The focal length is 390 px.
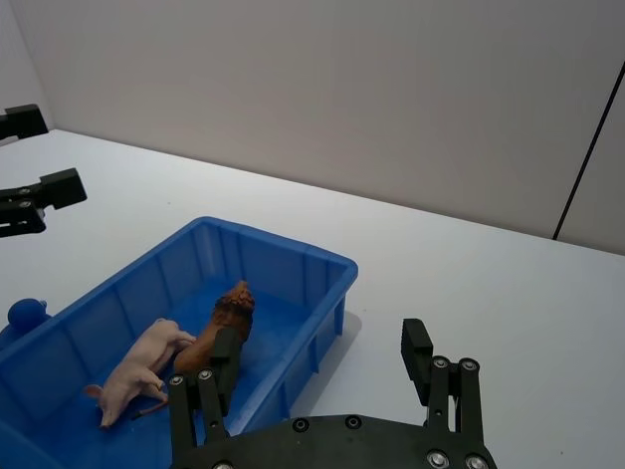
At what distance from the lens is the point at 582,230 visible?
1.556ft

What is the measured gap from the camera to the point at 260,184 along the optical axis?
1.982 ft

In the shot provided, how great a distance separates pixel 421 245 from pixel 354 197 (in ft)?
0.43

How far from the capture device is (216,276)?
0.42 m

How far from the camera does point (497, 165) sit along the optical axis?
0.48m

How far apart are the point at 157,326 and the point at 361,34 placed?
393 millimetres

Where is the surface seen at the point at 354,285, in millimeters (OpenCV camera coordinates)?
(45, 54, 422)

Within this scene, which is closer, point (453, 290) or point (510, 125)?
point (453, 290)

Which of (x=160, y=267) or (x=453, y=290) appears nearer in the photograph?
(x=160, y=267)

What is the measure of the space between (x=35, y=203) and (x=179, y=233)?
173mm

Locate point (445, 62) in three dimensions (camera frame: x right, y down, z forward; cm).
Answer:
(15.0, -19.5, 44.3)

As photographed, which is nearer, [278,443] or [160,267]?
[278,443]

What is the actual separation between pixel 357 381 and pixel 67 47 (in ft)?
2.42

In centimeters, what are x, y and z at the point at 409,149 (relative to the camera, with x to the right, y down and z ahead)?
(12.7, -11.1, 51.5)

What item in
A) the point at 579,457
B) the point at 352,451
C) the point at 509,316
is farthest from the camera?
the point at 509,316

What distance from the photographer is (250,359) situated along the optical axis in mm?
338

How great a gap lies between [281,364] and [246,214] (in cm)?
31.4

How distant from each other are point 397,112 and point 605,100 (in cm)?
21.5

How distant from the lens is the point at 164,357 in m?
0.32

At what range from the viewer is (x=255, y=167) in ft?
2.10

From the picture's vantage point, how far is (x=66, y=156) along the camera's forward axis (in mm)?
693

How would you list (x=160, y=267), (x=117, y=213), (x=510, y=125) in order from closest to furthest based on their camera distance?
(x=160, y=267)
(x=510, y=125)
(x=117, y=213)

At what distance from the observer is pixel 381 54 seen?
0.47m
